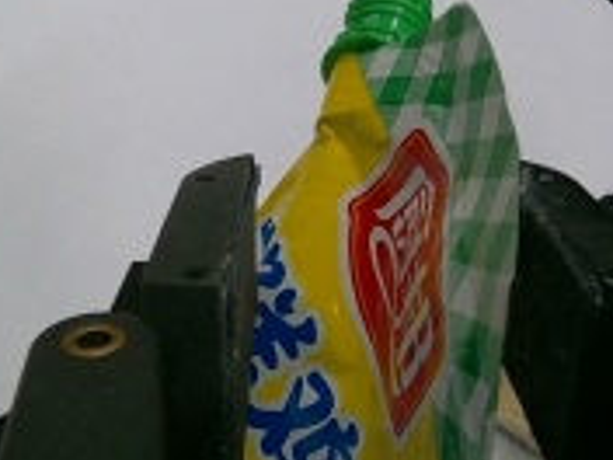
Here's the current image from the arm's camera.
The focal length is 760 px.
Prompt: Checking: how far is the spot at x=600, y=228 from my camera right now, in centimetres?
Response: That's 8.8 centimetres.

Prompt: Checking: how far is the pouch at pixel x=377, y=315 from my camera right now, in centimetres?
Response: That's 10.2 centimetres.

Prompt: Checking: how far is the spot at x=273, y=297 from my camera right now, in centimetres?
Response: That's 11.9 centimetres.

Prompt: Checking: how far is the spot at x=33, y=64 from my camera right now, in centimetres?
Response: That's 30.8 centimetres.

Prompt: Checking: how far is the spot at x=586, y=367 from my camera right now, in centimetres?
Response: That's 7.9 centimetres.

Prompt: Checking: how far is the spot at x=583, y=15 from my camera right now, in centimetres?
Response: That's 49.7 centimetres.

